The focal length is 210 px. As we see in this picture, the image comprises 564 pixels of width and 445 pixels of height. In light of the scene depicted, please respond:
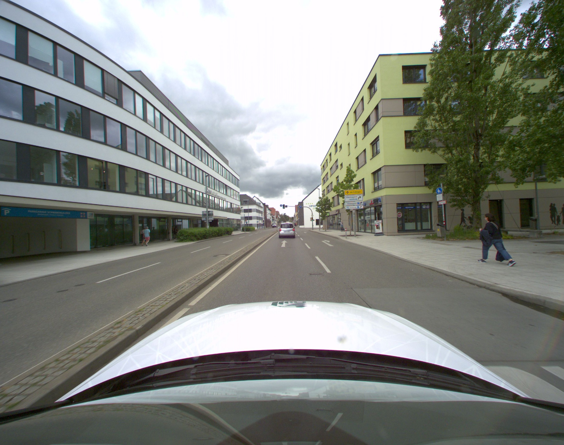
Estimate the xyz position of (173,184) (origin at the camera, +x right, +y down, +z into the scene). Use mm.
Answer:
(-13852, -4505, 26016)

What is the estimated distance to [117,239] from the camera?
77.2ft

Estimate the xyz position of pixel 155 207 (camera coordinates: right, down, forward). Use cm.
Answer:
(-1349, -139, 2185)

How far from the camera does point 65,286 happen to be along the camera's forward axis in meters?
6.04

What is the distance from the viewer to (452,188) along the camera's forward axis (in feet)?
44.6

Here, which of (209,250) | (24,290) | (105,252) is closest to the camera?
(24,290)

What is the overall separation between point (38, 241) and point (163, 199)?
997 centimetres

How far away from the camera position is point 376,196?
66.9 feet

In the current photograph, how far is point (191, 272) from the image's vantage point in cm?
685

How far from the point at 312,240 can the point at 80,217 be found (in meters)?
17.0

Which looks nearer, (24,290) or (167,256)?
(24,290)

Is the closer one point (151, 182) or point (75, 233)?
point (75, 233)

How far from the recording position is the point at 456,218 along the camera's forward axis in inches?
718

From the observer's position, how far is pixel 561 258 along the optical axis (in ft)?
23.1

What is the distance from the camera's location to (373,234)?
21.9 metres

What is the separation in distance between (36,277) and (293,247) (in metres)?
11.1

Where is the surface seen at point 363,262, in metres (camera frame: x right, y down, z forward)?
(2.95, 1.56, 8.06)

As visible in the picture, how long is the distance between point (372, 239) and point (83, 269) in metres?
18.7

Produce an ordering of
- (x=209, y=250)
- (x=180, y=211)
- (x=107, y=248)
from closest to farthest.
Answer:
(x=209, y=250)
(x=107, y=248)
(x=180, y=211)

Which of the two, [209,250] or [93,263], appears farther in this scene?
[209,250]

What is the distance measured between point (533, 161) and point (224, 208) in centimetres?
4340

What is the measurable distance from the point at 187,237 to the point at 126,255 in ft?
30.0

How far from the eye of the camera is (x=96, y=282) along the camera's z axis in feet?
20.3
